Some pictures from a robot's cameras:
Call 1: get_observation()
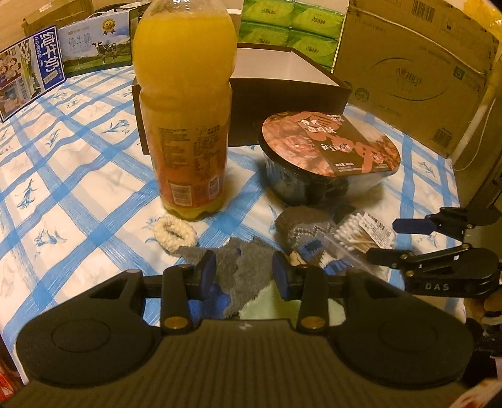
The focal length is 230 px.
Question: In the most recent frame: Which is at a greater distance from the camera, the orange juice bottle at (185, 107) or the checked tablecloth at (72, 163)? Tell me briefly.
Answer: The checked tablecloth is the more distant one.

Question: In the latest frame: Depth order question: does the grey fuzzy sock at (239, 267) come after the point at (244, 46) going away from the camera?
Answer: No.

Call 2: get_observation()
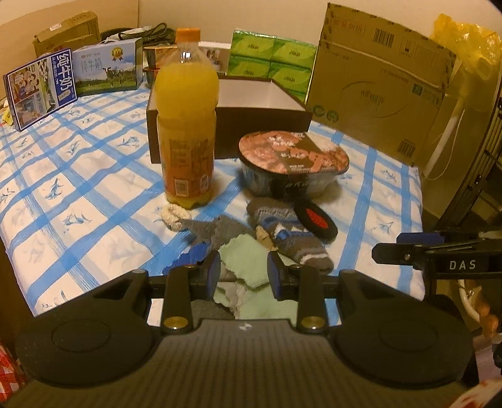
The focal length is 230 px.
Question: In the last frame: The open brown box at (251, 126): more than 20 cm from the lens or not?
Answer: Yes.

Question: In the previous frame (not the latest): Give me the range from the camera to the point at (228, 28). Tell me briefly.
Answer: The camera is 14.7 cm from the point at (228, 28).

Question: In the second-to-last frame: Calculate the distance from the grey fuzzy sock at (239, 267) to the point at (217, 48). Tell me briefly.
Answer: Looks like 16.9 cm.

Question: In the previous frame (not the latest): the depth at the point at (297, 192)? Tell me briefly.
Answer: The camera is 27.5 cm from the point at (297, 192).

